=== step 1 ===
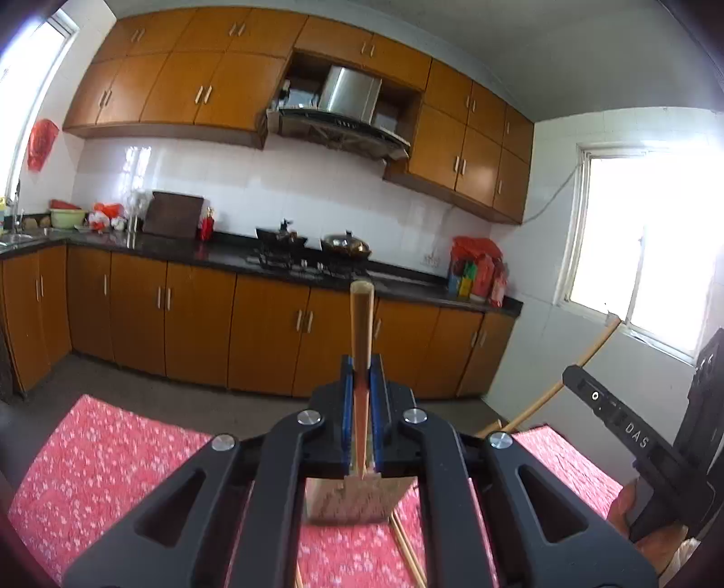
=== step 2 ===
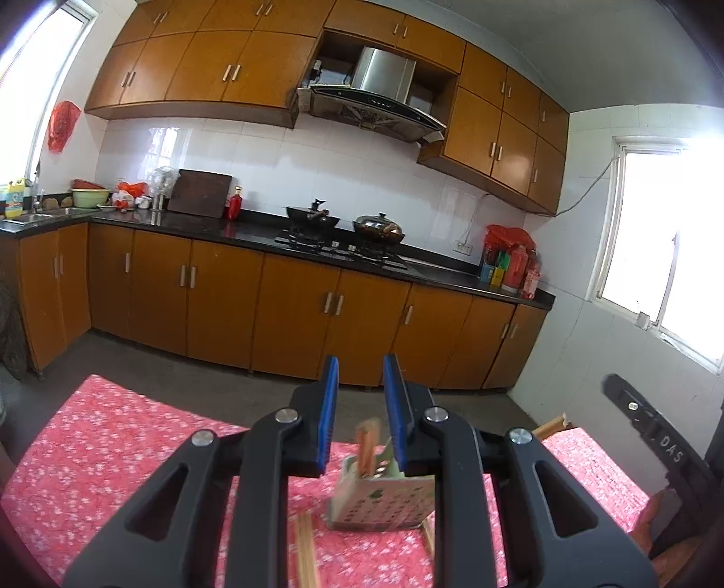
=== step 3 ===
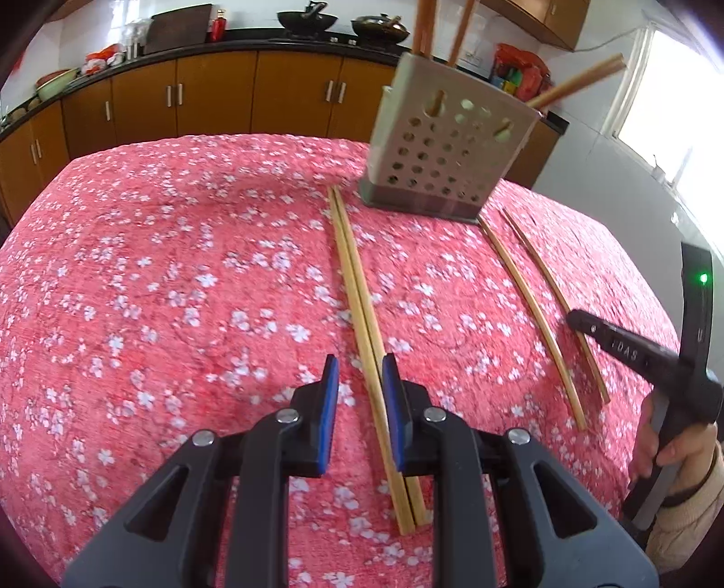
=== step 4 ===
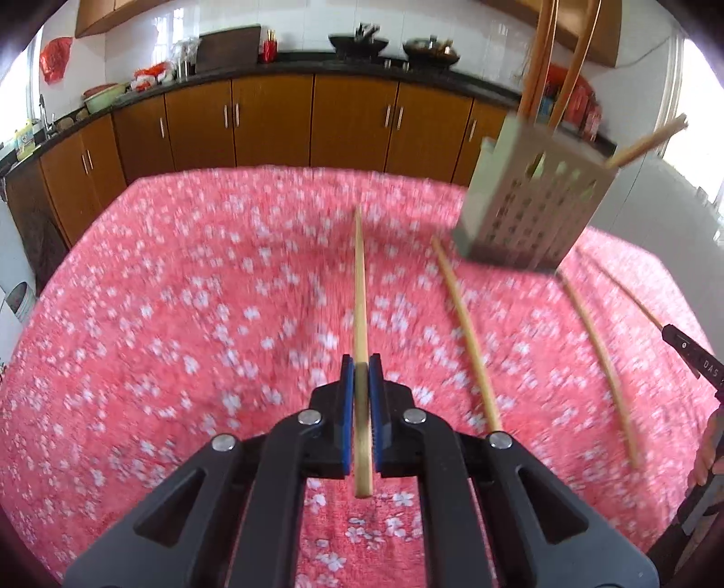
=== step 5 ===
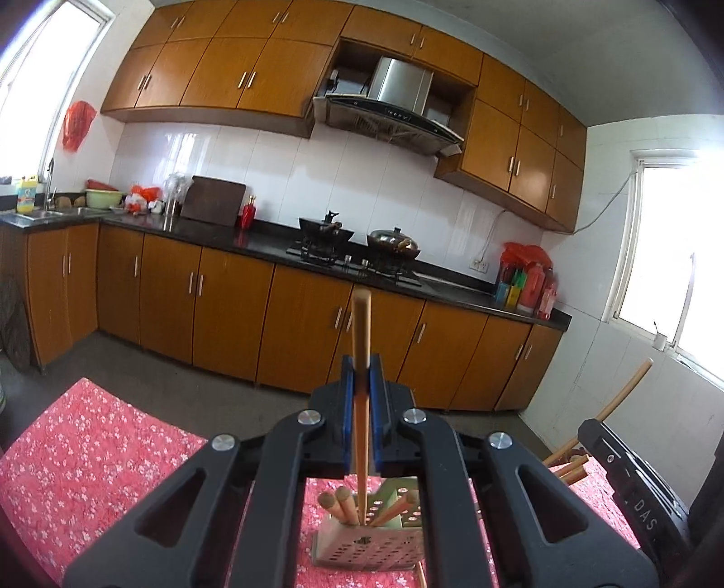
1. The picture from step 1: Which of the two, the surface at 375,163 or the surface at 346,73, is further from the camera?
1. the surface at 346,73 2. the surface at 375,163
2. the surface at 375,163
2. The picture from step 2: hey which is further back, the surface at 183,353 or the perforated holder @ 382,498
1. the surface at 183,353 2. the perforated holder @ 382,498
1. the surface at 183,353
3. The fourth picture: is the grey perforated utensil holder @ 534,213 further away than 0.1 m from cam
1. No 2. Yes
2. Yes
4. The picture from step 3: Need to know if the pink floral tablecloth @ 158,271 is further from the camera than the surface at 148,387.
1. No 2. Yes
2. Yes
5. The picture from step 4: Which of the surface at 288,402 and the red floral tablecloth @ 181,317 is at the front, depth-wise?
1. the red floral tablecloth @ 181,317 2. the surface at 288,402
2. the surface at 288,402
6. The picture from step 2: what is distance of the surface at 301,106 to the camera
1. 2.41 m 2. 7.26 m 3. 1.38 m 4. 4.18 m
3. 1.38 m
